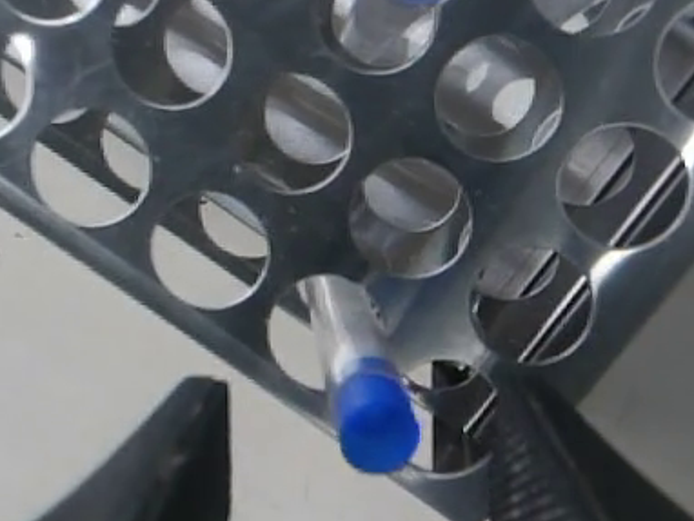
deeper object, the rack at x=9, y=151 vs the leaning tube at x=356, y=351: The rack.
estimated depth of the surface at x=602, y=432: 24.9 cm.
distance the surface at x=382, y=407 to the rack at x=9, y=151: 8.3 cm.
